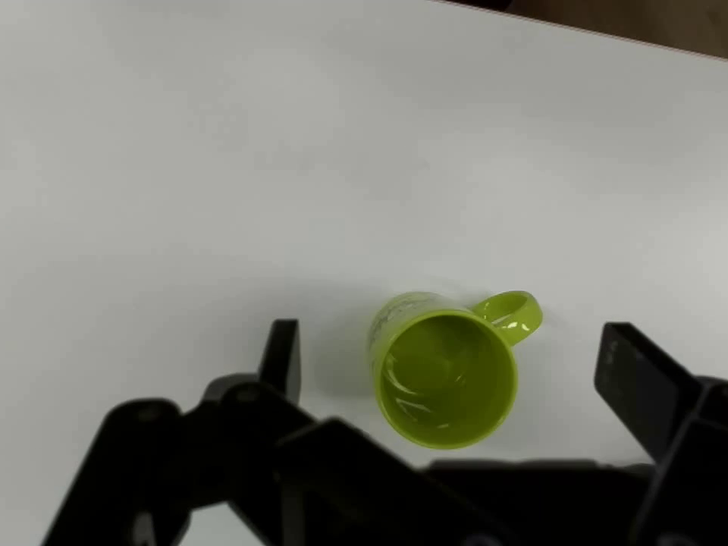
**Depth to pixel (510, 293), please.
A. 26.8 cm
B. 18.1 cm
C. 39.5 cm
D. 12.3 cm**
C

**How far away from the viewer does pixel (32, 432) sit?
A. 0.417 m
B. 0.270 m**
A

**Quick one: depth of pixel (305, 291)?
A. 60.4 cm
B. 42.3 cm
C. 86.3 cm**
B

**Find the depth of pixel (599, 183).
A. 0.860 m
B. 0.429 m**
B

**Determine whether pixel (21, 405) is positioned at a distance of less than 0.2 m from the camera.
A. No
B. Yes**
A

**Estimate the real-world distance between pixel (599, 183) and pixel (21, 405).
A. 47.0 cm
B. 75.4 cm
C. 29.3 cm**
A

